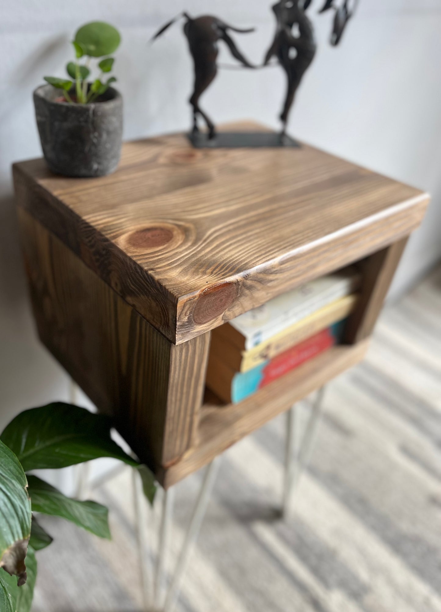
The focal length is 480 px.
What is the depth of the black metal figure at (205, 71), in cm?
62.2
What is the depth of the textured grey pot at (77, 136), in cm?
53.7
